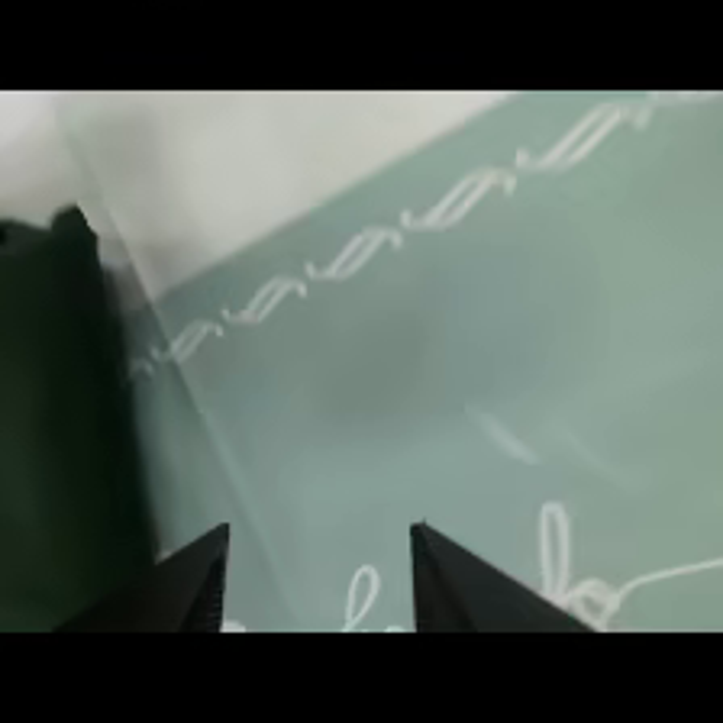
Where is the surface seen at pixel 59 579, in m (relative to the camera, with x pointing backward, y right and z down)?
(-0.254, -0.087, 0.061)

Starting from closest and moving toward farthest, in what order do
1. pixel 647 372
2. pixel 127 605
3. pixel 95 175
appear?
pixel 127 605 < pixel 647 372 < pixel 95 175

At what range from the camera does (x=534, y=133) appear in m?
0.194

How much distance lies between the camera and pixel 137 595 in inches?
5.69

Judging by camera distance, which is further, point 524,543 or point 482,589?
point 524,543

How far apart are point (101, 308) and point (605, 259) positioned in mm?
173

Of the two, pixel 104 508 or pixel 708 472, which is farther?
pixel 104 508

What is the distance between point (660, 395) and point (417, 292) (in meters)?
0.071

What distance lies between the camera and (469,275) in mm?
210

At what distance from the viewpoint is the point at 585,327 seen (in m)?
0.198

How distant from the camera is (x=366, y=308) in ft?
0.745

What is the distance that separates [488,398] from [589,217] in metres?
0.056

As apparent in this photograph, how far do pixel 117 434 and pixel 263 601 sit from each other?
8.3 cm

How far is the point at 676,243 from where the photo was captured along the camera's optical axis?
0.603 ft

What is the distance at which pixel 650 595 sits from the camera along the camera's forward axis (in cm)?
20.5

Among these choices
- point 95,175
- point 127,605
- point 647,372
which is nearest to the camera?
point 127,605

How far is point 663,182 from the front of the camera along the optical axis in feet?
0.600

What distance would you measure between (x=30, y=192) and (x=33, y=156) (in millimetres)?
13

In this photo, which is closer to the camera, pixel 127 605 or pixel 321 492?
pixel 127 605

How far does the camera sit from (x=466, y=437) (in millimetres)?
221

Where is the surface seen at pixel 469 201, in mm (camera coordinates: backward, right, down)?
(-205, 43, -56)

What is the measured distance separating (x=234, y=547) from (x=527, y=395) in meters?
0.126

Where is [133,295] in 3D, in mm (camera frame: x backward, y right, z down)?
(-270, -66, -39)
